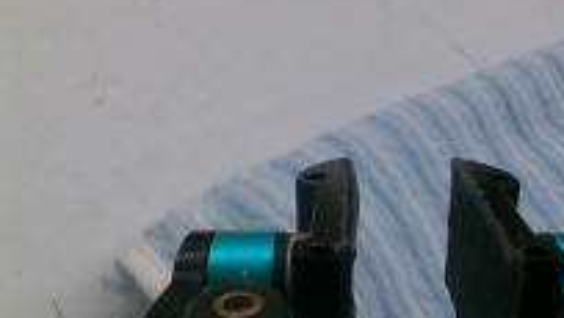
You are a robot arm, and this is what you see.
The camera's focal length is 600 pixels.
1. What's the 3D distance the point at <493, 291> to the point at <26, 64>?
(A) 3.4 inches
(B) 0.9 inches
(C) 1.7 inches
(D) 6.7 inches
(D)
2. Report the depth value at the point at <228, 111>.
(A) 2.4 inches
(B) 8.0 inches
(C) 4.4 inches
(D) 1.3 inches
(B)
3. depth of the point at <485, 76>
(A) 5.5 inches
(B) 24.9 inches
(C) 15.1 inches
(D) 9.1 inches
(D)
